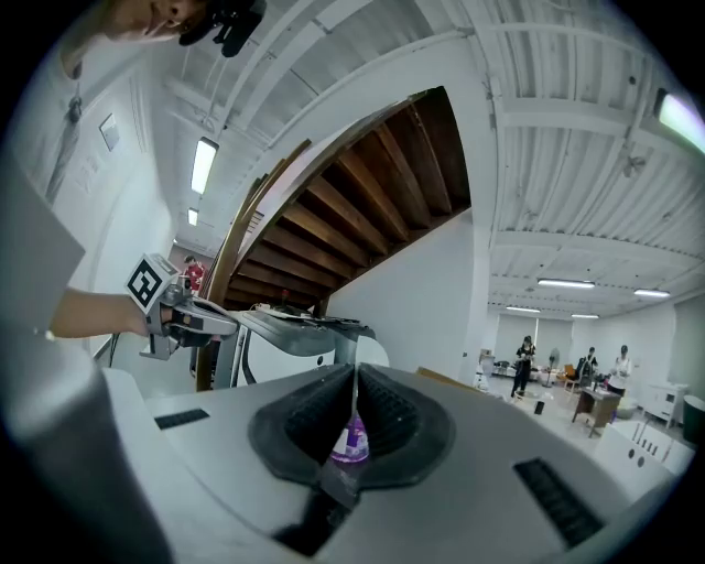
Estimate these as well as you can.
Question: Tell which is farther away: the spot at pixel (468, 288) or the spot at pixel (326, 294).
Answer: The spot at pixel (326, 294).

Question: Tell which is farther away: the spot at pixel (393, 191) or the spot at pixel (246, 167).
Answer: The spot at pixel (246, 167).

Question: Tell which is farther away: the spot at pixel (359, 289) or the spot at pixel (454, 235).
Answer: The spot at pixel (359, 289).

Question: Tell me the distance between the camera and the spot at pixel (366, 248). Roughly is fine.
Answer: About 1.8 m.

